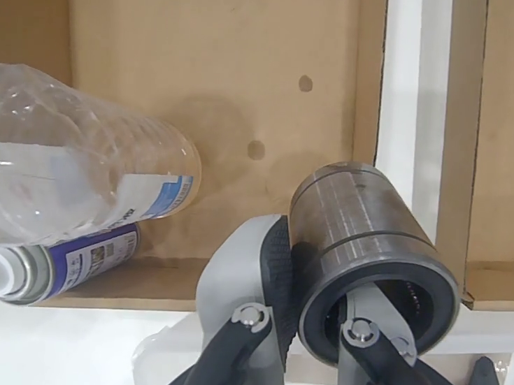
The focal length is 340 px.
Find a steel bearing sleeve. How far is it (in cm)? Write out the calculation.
Pixel: (366, 252)
Opposite edges: (293, 271), (435, 249)
Span in the image = √((435 − 293)² + (271 − 249)²) = 144 px
Physical span ≈ 5.2 cm
Distance from the camera = focal length × physical span / span in the image = 340 × 5.2 / 144 = 12.3 cm
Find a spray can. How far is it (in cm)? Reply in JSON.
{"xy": [55, 265], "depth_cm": 16.6}
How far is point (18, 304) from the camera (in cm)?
16.6
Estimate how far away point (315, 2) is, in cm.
22.1
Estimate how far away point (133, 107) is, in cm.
23.5
